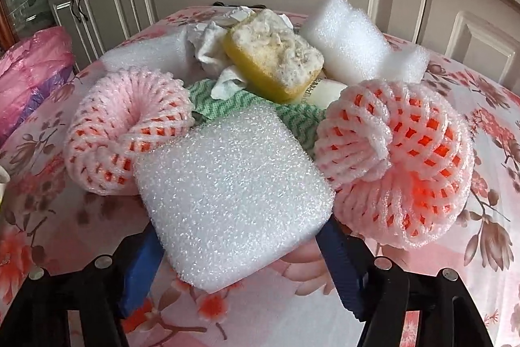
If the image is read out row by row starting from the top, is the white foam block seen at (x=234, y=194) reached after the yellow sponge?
yes
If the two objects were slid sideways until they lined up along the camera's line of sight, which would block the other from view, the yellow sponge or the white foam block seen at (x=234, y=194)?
the white foam block
